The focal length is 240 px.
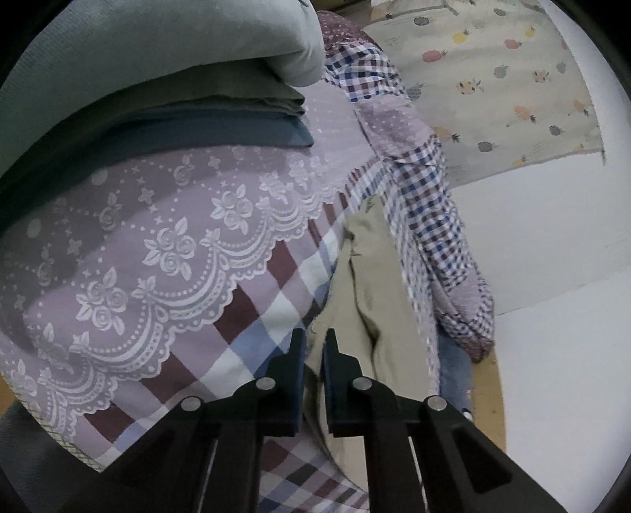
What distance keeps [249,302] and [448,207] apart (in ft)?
3.236

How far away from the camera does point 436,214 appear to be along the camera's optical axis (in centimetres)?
84.9

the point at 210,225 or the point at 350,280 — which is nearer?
the point at 210,225

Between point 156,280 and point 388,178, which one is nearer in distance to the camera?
point 156,280

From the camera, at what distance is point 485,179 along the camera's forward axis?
106.9cm

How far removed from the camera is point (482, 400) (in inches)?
39.82

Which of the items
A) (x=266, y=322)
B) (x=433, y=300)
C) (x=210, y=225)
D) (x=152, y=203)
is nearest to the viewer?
(x=152, y=203)

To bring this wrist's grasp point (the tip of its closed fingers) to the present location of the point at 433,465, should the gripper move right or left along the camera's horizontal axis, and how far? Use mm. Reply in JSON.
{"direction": "right", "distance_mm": 37}

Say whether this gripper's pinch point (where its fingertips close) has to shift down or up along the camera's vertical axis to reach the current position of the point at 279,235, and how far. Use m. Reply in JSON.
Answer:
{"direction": "up", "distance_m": 0.059}

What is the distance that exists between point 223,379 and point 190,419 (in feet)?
0.164

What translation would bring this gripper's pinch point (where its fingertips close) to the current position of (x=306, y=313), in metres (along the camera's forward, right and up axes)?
(0.033, -0.003, 0.007)

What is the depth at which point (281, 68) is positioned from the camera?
0.132 metres

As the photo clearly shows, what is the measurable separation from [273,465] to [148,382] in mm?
111

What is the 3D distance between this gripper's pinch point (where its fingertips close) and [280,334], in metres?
0.021

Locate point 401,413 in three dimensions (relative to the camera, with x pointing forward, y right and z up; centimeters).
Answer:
(6.5, 2.9, -4.5)

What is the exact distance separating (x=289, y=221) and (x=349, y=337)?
0.105 metres

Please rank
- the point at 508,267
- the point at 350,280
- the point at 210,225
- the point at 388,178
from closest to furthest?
1. the point at 210,225
2. the point at 350,280
3. the point at 388,178
4. the point at 508,267

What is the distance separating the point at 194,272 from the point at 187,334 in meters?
0.029

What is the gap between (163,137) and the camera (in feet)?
0.292

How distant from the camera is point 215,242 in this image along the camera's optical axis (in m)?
0.115

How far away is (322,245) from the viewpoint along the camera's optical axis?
0.651ft

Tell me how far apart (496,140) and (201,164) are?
60.50 inches

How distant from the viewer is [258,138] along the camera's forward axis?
14.4 cm

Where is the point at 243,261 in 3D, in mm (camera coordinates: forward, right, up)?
(128, -37, 6)

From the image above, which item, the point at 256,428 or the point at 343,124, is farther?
the point at 343,124

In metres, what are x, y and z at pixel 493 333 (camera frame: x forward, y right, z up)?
(1.113, 1.090, -0.358)

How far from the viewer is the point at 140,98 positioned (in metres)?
0.064
